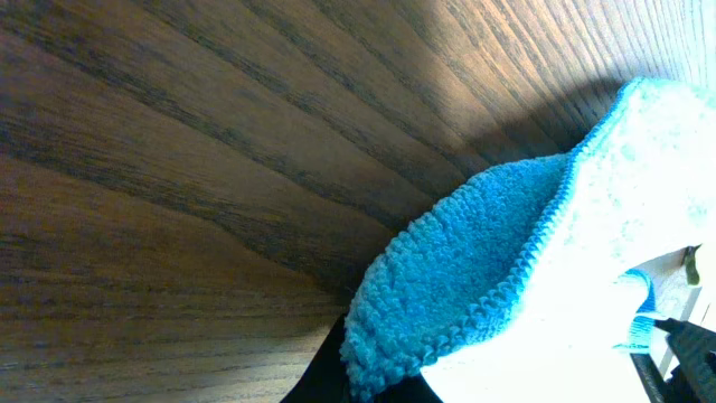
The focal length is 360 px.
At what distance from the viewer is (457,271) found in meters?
0.09

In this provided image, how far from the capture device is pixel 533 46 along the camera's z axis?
0.413 ft

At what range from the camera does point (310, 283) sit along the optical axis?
3.65 inches

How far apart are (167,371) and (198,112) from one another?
0.176 ft

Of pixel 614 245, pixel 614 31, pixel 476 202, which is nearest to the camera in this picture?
pixel 476 202

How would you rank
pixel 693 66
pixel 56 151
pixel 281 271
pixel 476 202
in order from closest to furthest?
pixel 56 151 → pixel 281 271 → pixel 476 202 → pixel 693 66

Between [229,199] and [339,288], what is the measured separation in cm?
4.1

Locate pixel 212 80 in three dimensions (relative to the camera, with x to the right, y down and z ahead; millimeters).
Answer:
(-27, -22, 65)

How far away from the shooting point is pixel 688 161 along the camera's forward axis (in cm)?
16.4

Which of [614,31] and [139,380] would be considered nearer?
[139,380]

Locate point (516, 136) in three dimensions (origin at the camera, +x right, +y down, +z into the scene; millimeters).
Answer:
(58, -25, 135)

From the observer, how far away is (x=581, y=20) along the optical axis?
14.2 cm

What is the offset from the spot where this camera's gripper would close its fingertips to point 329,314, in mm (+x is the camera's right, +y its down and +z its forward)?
(-8, -3, 5)

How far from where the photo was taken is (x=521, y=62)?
0.408 feet

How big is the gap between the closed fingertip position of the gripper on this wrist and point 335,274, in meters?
0.02

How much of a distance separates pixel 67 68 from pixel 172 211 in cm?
2.7

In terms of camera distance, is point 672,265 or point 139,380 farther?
point 672,265

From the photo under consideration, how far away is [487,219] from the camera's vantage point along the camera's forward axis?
10.5 cm

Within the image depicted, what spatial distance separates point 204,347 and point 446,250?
63 mm

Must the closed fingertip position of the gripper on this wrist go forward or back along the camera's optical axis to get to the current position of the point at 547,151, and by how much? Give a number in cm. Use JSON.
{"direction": "forward", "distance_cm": 6.0}

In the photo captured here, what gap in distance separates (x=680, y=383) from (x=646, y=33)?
21.8 cm

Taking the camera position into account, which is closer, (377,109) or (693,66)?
(377,109)

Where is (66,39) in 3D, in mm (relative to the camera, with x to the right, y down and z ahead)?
(-42, -23, 51)

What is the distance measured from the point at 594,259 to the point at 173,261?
0.440ft

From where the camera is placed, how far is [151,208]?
65 millimetres

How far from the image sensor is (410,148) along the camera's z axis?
0.10 m

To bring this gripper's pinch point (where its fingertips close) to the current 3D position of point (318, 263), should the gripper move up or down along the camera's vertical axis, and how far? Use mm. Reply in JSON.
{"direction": "up", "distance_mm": 18}
